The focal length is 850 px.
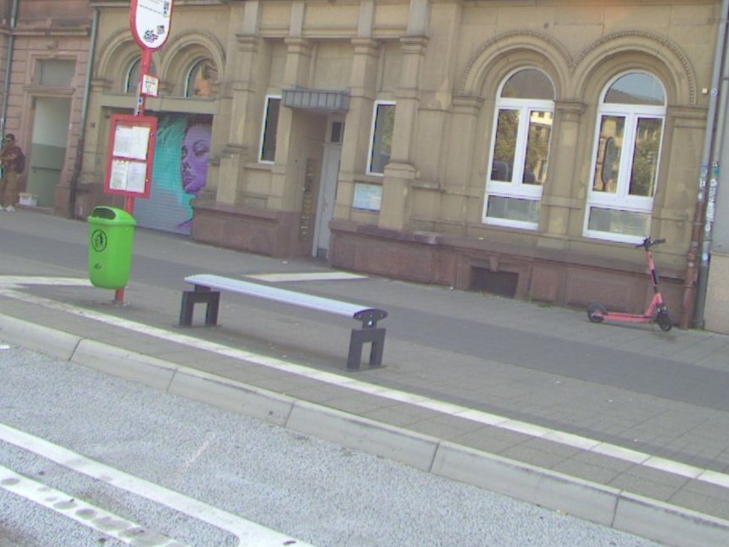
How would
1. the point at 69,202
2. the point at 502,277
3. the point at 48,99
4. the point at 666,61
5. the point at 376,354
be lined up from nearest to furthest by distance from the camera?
the point at 376,354, the point at 666,61, the point at 502,277, the point at 69,202, the point at 48,99

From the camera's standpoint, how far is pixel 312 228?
1657cm

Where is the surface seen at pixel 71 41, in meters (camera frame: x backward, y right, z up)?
(-19.45, -6.76, 5.17)

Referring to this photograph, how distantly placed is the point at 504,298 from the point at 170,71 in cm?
893

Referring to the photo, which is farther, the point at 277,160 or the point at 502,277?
the point at 277,160

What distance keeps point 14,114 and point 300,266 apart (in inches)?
394

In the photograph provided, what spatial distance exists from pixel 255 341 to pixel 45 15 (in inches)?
621

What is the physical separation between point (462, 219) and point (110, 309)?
756 centimetres

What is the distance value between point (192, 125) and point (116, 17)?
3.01m

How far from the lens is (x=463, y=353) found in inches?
328

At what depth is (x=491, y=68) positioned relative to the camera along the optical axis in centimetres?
1399

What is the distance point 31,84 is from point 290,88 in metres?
8.26

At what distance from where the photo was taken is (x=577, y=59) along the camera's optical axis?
12937mm

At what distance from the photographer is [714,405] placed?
23.4 ft

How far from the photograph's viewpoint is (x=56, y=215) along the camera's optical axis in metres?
19.6

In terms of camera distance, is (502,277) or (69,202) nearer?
(502,277)

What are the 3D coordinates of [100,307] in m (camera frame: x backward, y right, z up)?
(-7.98, -2.46, -0.30)

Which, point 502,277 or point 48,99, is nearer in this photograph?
point 502,277

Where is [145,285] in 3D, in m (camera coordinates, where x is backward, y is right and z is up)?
(-10.50, -2.69, -0.13)

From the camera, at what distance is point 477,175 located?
559 inches

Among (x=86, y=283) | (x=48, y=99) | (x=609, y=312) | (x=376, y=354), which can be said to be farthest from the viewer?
(x=48, y=99)

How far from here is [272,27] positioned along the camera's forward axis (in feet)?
51.9

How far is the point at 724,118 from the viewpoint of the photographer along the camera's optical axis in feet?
38.9
